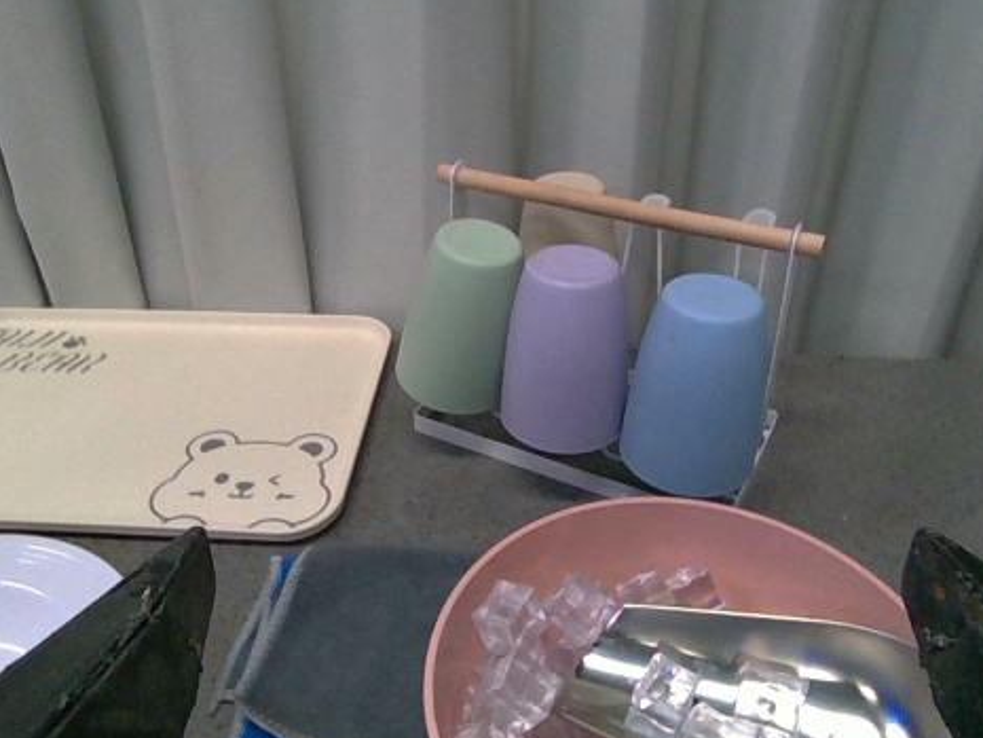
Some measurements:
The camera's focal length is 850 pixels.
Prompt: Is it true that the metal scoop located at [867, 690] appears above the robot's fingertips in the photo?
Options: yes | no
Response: no

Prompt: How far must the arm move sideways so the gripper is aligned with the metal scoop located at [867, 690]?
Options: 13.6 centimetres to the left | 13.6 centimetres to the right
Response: 13.6 centimetres to the right

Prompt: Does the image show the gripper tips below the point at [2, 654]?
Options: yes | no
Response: no

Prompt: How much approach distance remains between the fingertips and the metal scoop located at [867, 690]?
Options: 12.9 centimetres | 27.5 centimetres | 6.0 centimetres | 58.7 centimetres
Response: 12.9 centimetres

